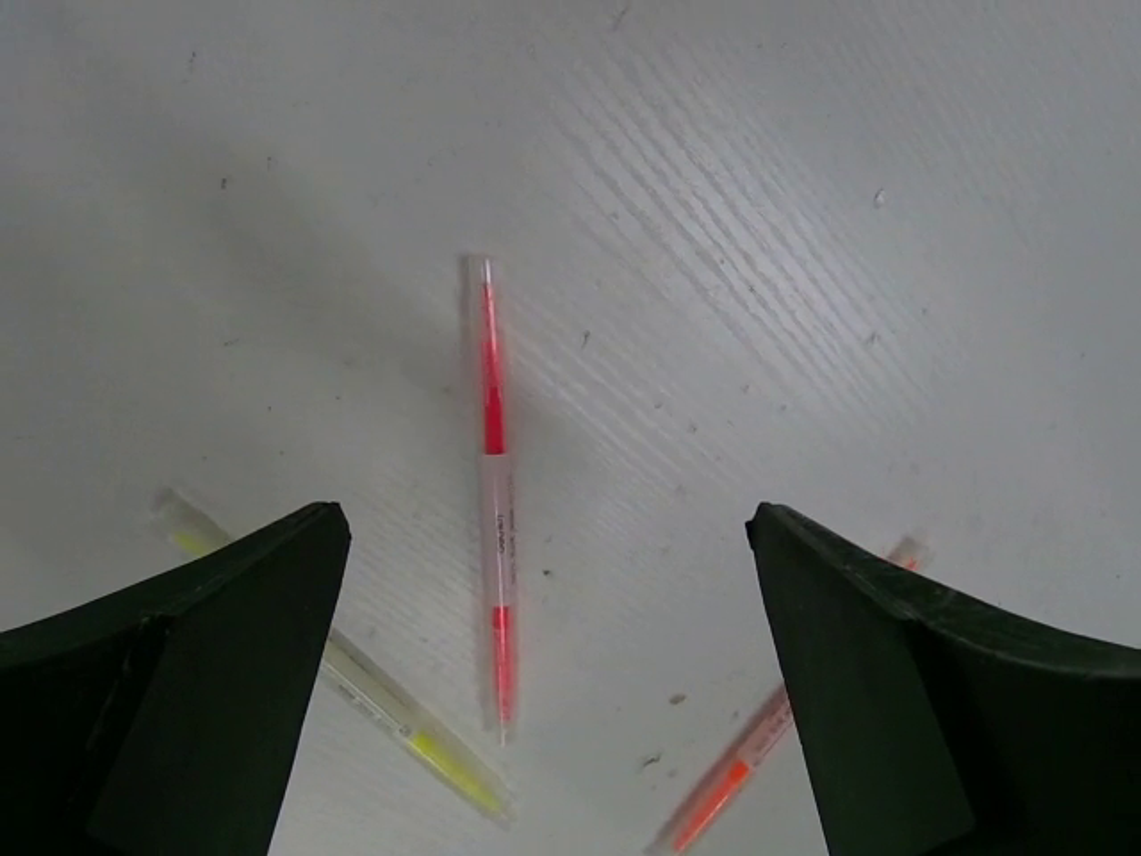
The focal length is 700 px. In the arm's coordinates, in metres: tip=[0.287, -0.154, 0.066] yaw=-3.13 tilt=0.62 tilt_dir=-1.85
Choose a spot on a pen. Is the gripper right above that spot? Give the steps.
Pen: pixel (188, 526)
Spot straight below the gripper: (517, 441)
Offset right in the image ≈ -0.091 m
Offset up in the image ≈ -0.019 m
Image right, in the arm's axes = (cos(yaw), sin(yaw)) = (cos(-3.13), sin(-3.13)) = (-1.000, -0.012)
Image up, in the arm's axes = (-sin(yaw), cos(yaw)) = (0.012, -1.000)
Move = offset right × image right + offset up × image up = -0.091 × (-1.000, -0.012) + (-0.019) × (0.012, -1.000) = (0.091, 0.020) m
Goal = tip + move = (0.287, -0.154) + (0.091, 0.020) = (0.378, -0.134) m
Length of the move = √(0.091² + 0.020²) = 0.093 m
Lined up (within 0.02 m)? 0.093 ≥ 0.02, so no
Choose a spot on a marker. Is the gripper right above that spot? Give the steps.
Marker: pixel (496, 512)
Spot straight below the gripper: (517, 441)
Offset right in the image ≈ -0.007 m
Offset up in the image ≈ -0.021 m
Image right, in the arm's axes = (cos(yaw), sin(yaw)) = (cos(-3.13), sin(-3.13)) = (-1.000, -0.012)
Image up, in the arm's axes = (-sin(yaw), cos(yaw)) = (0.012, -1.000)
Move = offset right × image right + offset up × image up = -0.007 × (-1.000, -0.012) + (-0.021) × (0.012, -1.000) = (0.007, 0.021) m
Goal = tip + move = (0.287, -0.154) + (0.007, 0.021) = (0.294, -0.133) m
Length of the move = √(0.007² + 0.021²) = 0.022 m
Lined up (within 0.02 m)? 0.022 ≥ 0.02, so no
